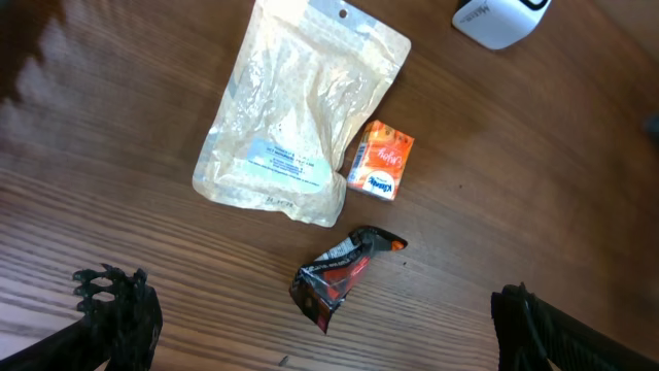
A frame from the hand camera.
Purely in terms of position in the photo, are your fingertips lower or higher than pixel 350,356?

higher

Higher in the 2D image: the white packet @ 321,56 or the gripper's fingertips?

the white packet @ 321,56

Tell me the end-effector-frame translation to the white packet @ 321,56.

left: 9 mm / up: 43 mm / forward: 277 mm

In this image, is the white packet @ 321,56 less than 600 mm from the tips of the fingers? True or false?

true

